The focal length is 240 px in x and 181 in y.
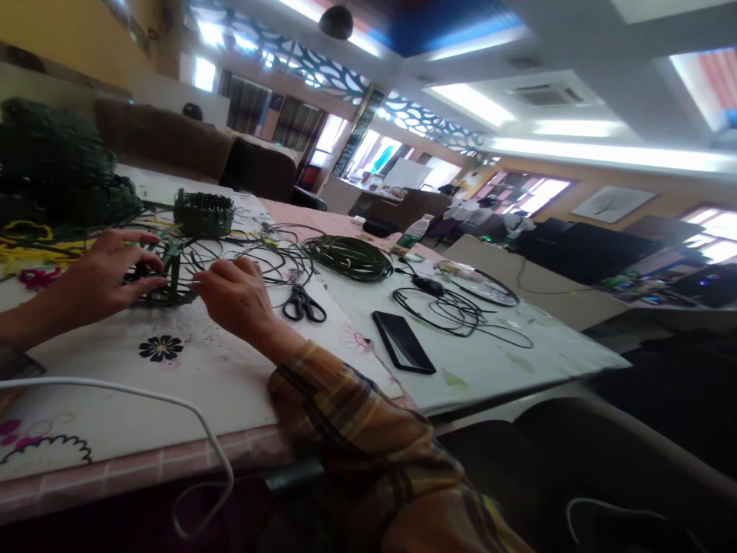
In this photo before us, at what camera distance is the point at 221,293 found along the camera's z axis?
0.214m

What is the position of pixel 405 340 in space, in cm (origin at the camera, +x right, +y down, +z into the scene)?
(6.6, 16.8, 52.0)

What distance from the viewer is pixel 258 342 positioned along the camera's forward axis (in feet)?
0.800

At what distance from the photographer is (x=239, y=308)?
8.80 inches

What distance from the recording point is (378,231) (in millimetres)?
1275

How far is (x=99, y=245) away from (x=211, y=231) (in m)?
0.388

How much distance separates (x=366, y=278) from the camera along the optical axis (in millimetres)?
692

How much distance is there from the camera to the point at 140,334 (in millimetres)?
233

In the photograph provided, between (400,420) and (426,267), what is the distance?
86.1 centimetres

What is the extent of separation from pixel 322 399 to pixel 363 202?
162.49 inches

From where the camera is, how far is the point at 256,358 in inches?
11.69

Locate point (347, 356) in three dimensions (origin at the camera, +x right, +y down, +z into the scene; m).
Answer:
(-0.035, 0.172, 0.394)

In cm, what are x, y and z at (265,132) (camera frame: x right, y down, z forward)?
(-187.1, -357.1, 416.9)

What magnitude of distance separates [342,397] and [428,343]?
0.324 m

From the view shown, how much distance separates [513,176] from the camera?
785.9 cm

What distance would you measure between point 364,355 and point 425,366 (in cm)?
11.9

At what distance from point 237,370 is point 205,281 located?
0.161 metres

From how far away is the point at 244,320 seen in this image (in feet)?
0.756
